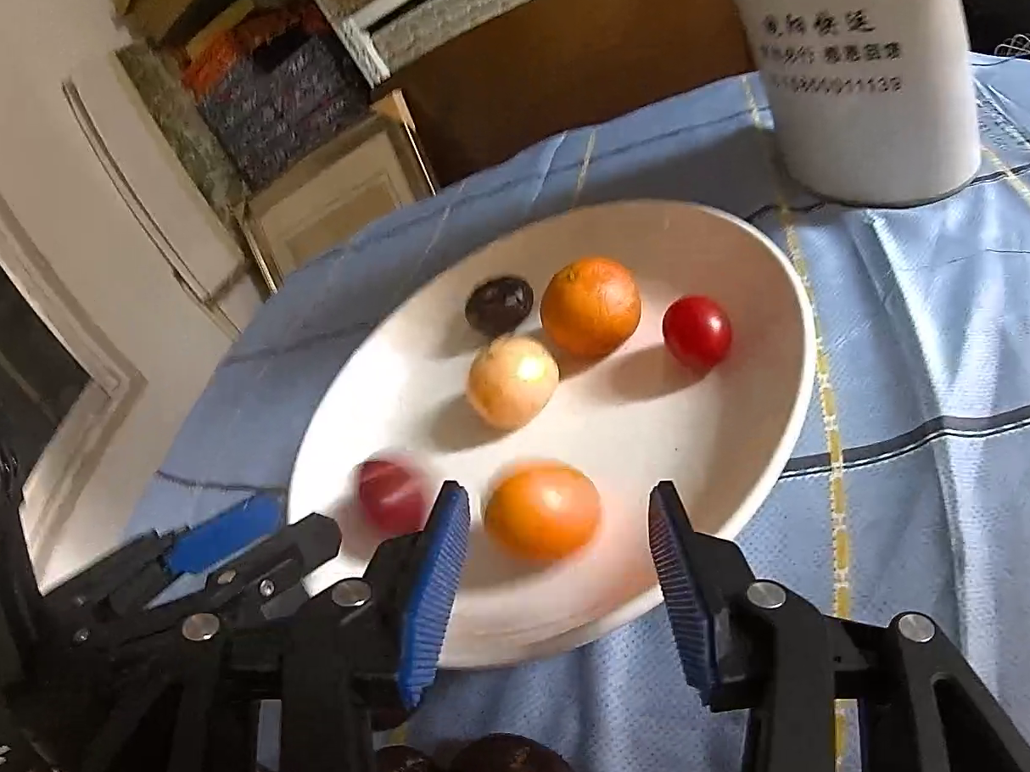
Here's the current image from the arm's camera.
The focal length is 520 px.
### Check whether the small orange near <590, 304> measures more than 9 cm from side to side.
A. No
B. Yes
A

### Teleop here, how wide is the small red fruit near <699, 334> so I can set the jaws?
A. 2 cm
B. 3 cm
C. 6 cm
B

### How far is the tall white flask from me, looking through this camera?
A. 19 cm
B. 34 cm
A

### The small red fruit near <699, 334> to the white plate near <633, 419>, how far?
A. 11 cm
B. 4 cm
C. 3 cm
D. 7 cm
B

